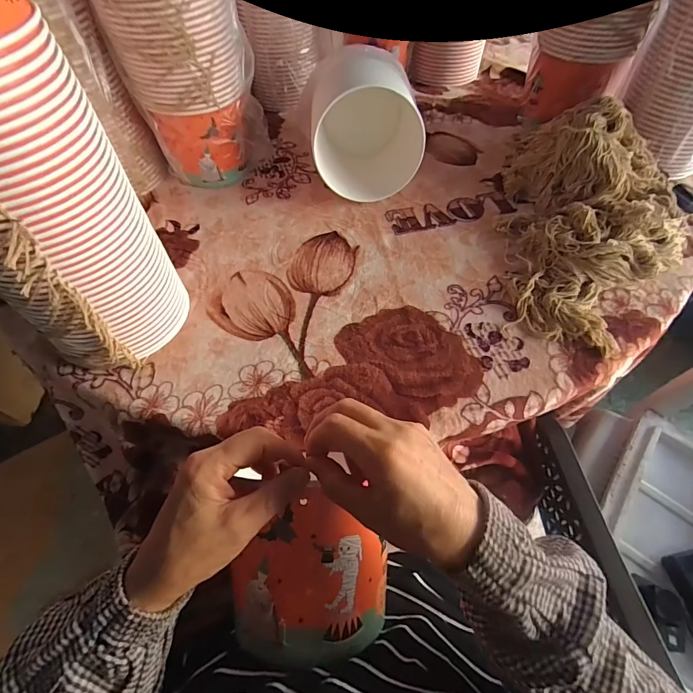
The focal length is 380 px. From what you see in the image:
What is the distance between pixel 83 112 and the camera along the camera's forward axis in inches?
13.29

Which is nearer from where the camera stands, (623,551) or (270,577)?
(270,577)

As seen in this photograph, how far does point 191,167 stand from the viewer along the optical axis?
2.122 ft

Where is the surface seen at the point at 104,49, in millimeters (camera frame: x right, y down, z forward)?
(-328, -402, 520)

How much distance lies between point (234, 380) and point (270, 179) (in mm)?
414

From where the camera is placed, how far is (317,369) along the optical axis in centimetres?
45.7

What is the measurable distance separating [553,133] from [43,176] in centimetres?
65.9

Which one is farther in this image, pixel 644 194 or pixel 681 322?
pixel 681 322

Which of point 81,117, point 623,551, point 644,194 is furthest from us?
point 623,551

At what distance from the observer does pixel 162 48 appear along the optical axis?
49.3 centimetres

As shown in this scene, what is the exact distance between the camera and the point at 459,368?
45.1 centimetres

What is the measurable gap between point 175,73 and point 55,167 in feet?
0.962

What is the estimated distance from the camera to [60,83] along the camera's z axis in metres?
0.313

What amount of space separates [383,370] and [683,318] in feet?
4.658

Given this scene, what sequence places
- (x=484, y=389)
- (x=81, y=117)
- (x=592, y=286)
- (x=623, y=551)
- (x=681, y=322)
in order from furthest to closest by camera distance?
(x=681, y=322) > (x=623, y=551) > (x=592, y=286) > (x=484, y=389) > (x=81, y=117)

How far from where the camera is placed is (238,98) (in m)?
0.590

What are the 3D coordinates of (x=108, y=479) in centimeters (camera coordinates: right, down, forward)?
(-33.6, 18.8, 54.3)

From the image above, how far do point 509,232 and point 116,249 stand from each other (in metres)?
0.520

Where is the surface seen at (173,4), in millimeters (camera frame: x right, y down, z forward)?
(-207, -410, 461)

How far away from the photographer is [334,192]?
0.622 meters

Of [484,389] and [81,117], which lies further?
[484,389]

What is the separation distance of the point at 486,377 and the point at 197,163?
1.865 feet

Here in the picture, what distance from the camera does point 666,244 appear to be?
1.703 ft
